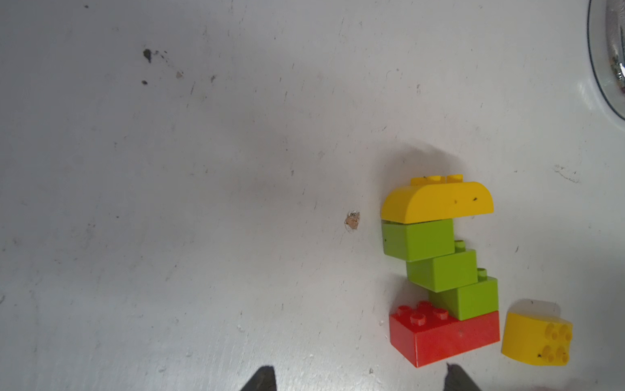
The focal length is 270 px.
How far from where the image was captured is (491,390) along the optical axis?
193 mm

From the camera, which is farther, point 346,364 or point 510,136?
point 510,136

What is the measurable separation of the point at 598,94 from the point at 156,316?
0.393 meters

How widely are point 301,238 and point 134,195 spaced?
8.7cm

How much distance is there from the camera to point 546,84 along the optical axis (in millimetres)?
221

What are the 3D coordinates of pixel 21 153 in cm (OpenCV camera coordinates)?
(-12.7, -1.7, 13.9)

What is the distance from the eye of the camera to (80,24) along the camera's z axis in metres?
0.147

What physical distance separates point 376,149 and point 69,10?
166 millimetres

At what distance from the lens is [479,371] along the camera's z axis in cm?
19.1

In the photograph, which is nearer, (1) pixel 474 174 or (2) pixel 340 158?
(2) pixel 340 158

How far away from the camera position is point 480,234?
0.196 metres

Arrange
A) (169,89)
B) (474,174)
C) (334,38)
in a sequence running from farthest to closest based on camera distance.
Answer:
(474,174) > (334,38) > (169,89)

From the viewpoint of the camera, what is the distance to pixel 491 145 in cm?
20.3

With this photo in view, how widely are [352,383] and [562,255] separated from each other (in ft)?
0.704

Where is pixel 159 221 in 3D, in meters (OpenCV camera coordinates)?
(-0.077, 0.013, 0.149)

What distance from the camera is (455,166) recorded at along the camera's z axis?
0.194 metres

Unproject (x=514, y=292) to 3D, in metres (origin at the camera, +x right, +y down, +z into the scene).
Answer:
(0.167, 0.075, 0.202)

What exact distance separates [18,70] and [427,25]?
0.226 m

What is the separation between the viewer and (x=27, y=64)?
142 mm

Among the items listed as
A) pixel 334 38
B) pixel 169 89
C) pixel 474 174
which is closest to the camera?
pixel 169 89

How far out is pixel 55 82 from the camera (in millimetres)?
143

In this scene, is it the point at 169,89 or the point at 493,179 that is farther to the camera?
the point at 493,179

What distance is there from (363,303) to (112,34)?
191 millimetres
